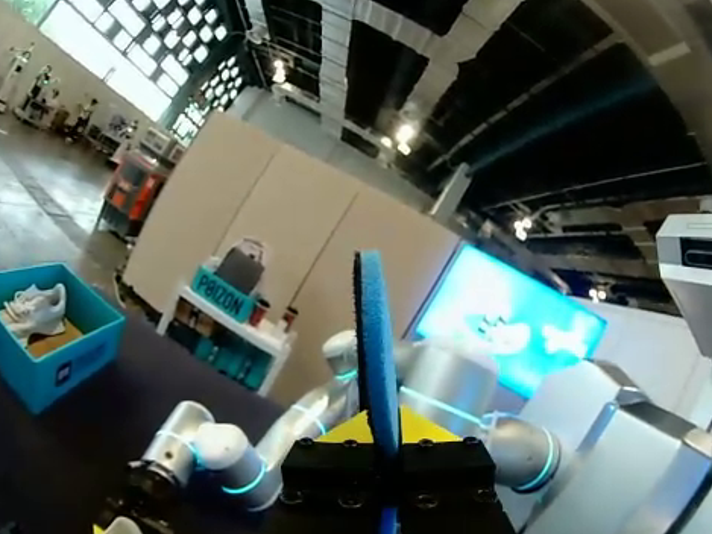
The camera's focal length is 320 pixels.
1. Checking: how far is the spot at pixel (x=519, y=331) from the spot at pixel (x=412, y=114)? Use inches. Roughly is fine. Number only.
215
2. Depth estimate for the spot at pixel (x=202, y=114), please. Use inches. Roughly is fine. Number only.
264
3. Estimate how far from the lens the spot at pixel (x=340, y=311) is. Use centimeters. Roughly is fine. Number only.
224
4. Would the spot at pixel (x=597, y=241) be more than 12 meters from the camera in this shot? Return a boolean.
False
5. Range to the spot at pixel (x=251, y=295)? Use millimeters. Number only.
1829
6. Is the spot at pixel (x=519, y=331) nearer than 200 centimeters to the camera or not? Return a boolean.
True
